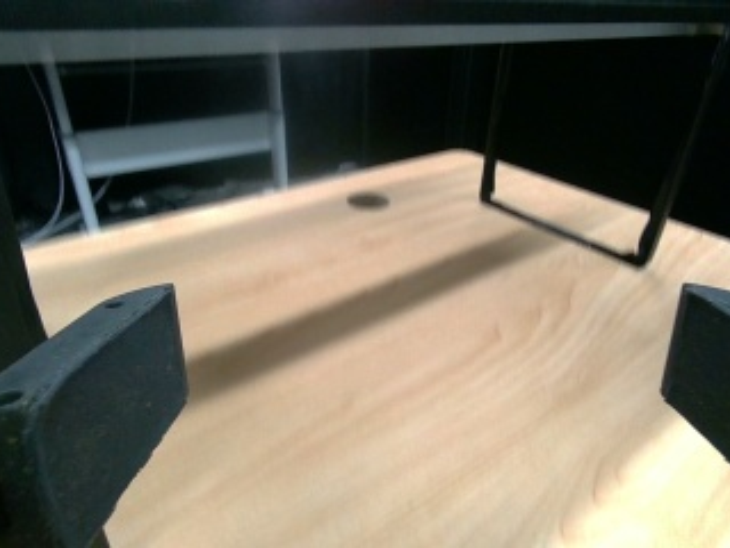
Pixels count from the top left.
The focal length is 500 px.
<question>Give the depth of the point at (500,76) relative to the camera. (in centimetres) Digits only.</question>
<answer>51.5</answer>
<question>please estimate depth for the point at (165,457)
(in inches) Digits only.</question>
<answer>10.3</answer>
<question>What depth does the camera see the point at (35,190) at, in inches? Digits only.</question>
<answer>71.1</answer>
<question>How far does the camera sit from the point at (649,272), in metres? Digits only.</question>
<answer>0.448</answer>
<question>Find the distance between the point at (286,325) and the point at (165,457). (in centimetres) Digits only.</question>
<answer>12.8</answer>
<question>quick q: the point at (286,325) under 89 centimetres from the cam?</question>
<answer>yes</answer>
